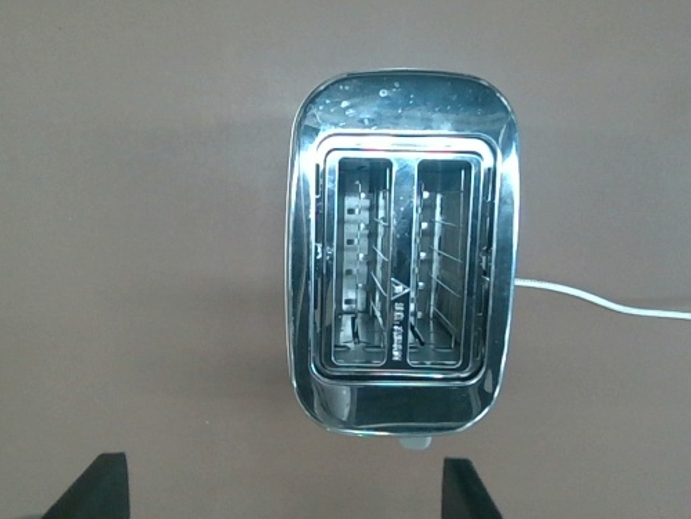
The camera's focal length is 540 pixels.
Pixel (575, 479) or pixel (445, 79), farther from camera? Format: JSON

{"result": "pixel (575, 479)"}

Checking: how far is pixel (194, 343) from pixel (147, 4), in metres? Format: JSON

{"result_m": 0.337}

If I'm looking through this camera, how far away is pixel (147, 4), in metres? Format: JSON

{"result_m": 0.512}

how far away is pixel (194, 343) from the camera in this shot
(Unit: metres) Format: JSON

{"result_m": 0.551}

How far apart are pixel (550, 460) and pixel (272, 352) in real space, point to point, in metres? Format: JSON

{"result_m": 0.321}

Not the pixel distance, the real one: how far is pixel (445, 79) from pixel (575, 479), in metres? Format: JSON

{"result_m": 0.460}

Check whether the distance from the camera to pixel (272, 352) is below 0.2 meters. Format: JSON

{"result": false}

